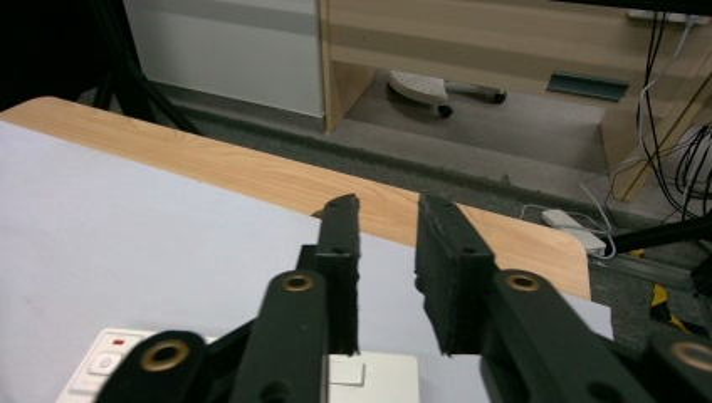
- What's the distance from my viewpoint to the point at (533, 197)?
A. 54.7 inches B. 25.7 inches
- A
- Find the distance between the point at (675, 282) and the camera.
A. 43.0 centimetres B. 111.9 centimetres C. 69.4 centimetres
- B
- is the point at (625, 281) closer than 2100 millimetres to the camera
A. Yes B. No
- A
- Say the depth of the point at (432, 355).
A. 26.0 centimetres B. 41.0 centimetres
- A
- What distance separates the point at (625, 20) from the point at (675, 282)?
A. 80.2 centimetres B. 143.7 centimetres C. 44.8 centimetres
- A
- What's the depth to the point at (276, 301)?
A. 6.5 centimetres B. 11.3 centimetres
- A
